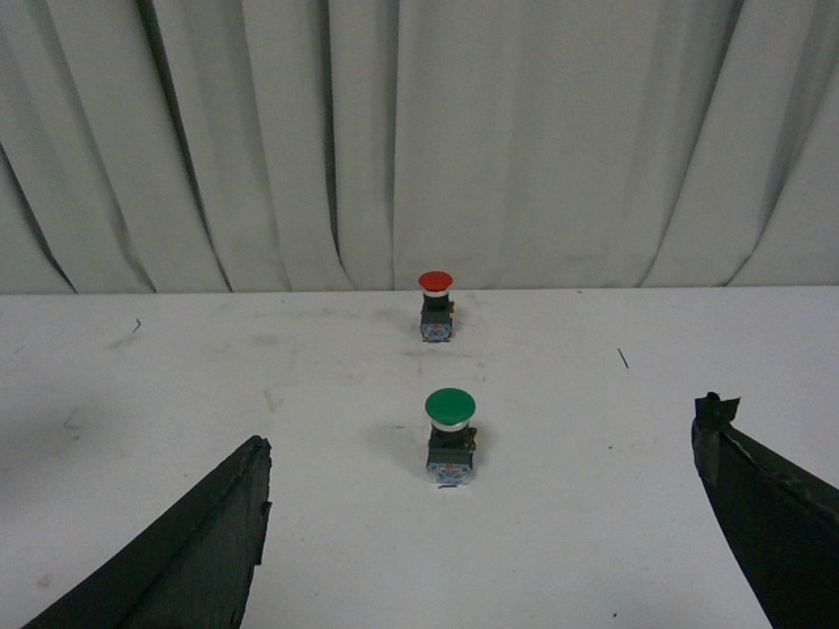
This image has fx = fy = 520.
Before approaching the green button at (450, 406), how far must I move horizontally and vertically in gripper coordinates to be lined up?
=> Right 0.5 in, then down 7.2 in.
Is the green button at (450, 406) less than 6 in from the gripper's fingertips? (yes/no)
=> No.
